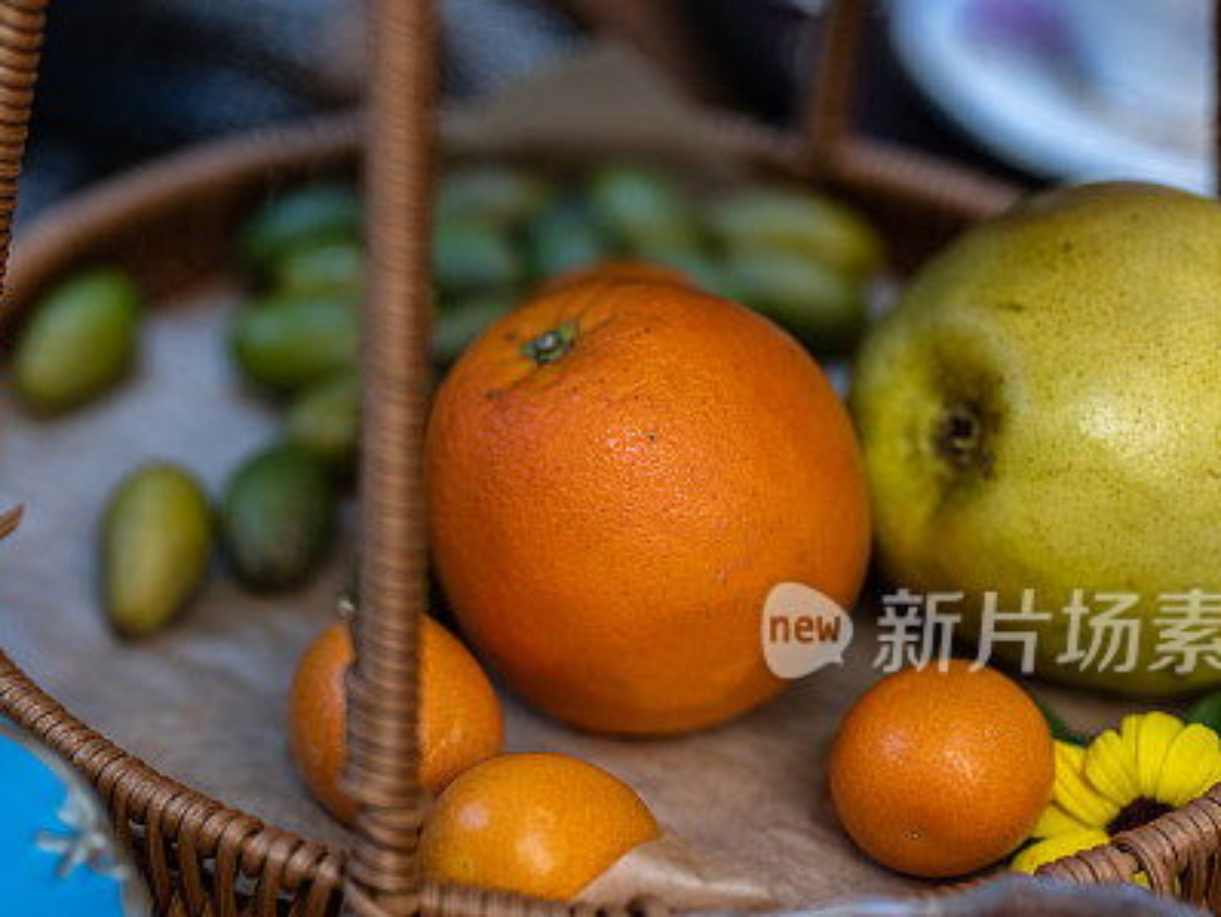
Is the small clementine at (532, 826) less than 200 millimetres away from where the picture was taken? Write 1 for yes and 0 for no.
0
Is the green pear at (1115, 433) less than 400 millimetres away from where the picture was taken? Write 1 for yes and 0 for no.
0
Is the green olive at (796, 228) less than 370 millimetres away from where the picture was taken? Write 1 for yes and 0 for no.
0
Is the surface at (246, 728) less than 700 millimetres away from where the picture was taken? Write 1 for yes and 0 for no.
1
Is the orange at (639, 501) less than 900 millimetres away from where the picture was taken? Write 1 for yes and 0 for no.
1
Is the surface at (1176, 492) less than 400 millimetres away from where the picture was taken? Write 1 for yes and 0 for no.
0
